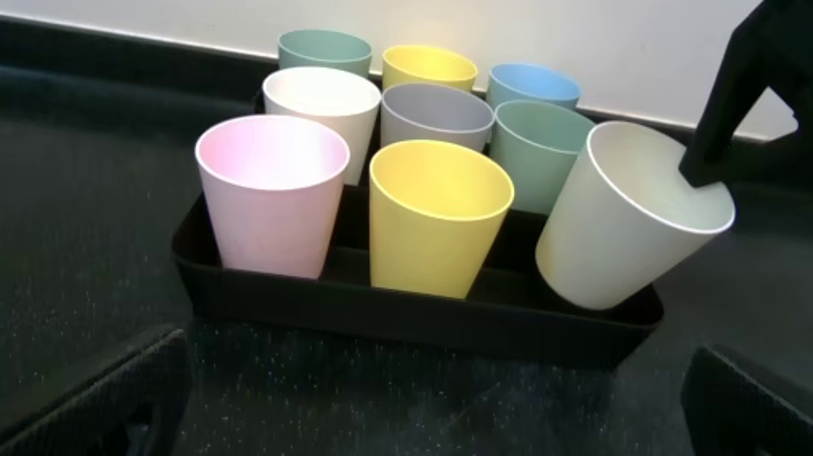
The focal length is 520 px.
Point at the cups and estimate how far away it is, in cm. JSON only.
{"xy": [441, 219], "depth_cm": 24.7}
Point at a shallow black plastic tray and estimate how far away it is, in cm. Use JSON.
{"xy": [391, 315], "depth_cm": 27.6}
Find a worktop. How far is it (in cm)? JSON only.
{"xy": [37, 158], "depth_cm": 38.7}
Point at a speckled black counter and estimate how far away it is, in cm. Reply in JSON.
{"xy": [37, 240], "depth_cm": 31.7}
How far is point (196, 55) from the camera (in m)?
0.493
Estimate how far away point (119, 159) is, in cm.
40.2
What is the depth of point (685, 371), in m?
0.314
